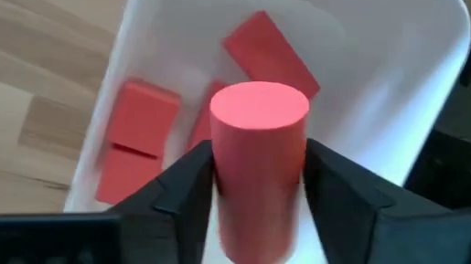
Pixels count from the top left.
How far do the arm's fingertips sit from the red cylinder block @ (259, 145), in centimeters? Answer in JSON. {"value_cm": 3.1}
